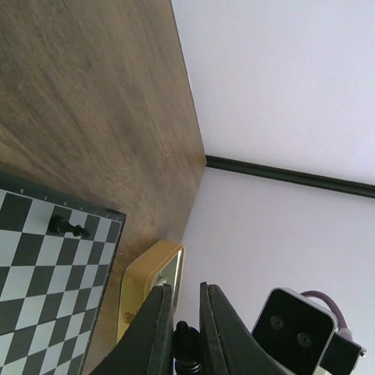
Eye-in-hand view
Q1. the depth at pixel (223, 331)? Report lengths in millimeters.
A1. 62 mm

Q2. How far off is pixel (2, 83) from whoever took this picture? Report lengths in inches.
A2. 9.8 in

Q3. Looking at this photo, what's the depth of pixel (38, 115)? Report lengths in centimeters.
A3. 29.1 cm

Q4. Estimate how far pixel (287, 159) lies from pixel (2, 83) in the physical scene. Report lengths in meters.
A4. 0.786 m

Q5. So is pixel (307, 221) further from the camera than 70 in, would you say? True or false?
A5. false

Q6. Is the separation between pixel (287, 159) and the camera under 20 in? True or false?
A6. false

